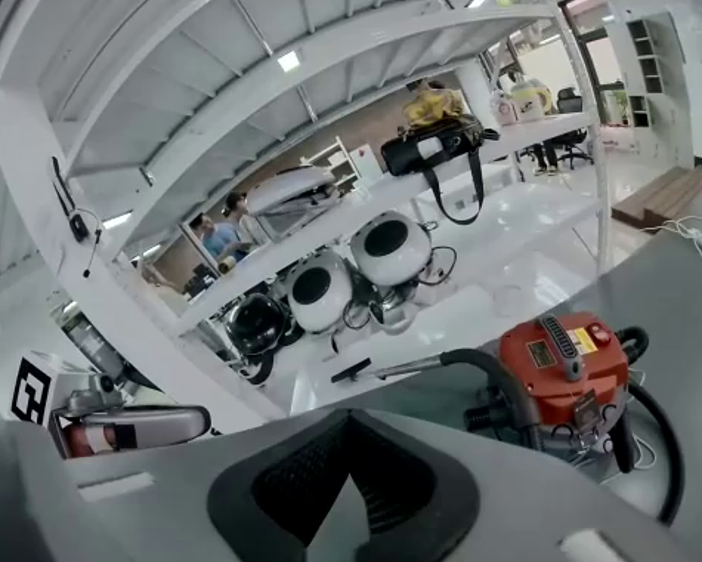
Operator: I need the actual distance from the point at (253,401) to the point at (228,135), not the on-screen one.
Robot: 1238 millimetres
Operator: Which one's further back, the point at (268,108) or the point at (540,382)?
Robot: The point at (268,108)
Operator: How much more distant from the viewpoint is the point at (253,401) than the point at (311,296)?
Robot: 214 millimetres
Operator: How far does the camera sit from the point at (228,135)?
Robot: 546 millimetres
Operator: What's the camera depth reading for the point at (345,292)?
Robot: 886 millimetres
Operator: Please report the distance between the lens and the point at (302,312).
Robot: 871 millimetres
